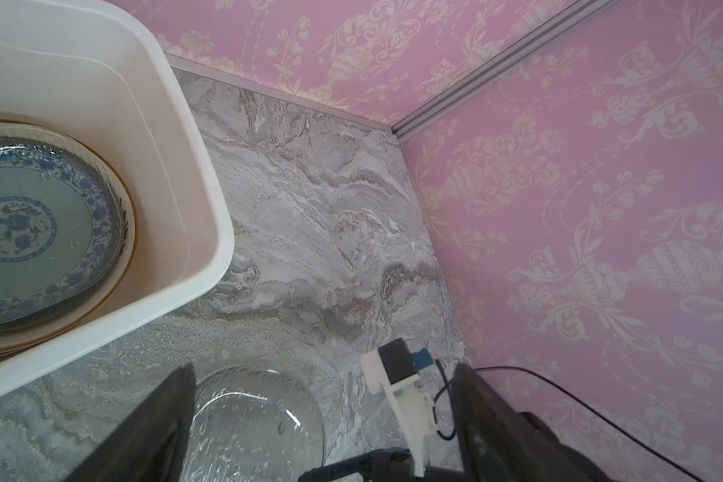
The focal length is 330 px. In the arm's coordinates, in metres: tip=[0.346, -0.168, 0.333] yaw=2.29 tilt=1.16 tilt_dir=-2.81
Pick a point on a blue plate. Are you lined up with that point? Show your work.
Blue plate: at (8, 225)
Where the gripper would land if it went straight down: (95, 405)
Gap right in the image ≈ -0.109 m
Gap up in the image ≈ 0.119 m
Image right, in the arm's axes = (cos(yaw), sin(yaw)) = (cos(2.29), sin(2.29)) = (-0.659, 0.752)
Image up, in the arm's axes = (-sin(yaw), cos(yaw)) = (-0.752, -0.659)
Move = gap right × image right + gap up × image up = -0.109 × (-0.659, 0.752) + 0.119 × (-0.752, -0.659) = (-0.018, -0.160) m
New position = tip + move = (0.346, -0.168) + (-0.018, -0.160) = (0.328, -0.328) m
Distance to move = √((-0.018)² + (-0.160)²) = 0.161 m
Lined up (within 0.02 m)? 0.161 ≥ 0.02, so no
